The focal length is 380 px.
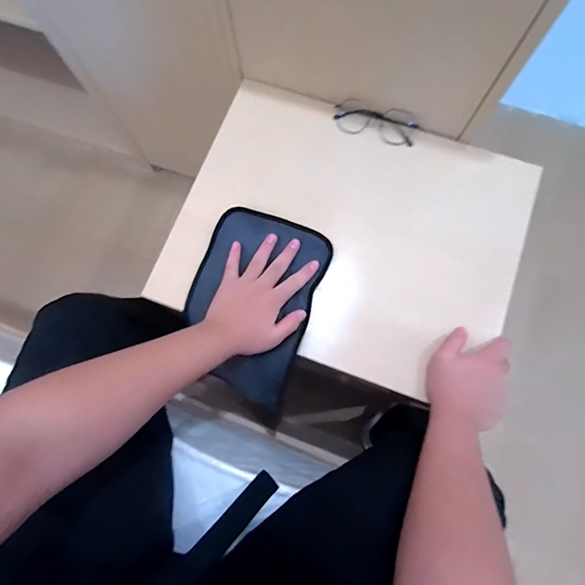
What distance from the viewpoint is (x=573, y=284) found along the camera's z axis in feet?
3.50

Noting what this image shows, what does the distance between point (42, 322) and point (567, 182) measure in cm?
148.7

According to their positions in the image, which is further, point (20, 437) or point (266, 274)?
point (266, 274)

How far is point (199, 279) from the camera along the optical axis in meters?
0.54

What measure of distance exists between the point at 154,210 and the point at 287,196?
2.178ft

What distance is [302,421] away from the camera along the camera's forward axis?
96.2 centimetres

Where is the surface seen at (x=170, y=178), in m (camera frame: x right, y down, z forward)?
(-0.370, -0.347, 1.141)

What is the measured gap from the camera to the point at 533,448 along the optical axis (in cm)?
109.5

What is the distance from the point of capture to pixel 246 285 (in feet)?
1.71

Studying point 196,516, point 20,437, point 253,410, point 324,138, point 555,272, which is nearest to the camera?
point 20,437

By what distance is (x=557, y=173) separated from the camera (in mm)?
1242

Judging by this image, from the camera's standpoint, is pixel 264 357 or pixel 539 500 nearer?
pixel 264 357

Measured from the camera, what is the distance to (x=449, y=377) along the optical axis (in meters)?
0.47

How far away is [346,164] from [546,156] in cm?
100.5

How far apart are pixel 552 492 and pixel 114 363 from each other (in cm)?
118.1

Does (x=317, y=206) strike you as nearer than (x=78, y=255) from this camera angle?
Yes

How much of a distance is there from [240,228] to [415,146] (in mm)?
305

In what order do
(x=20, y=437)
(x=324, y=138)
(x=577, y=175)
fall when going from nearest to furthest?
(x=20, y=437), (x=324, y=138), (x=577, y=175)

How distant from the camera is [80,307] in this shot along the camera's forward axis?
0.54 meters

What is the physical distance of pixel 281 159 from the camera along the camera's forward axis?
623 mm

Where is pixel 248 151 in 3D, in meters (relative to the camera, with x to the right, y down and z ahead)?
(-0.073, -0.231, 0.616)

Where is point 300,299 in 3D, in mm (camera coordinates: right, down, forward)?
(11, 10, 532)

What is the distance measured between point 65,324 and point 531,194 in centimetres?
70.6
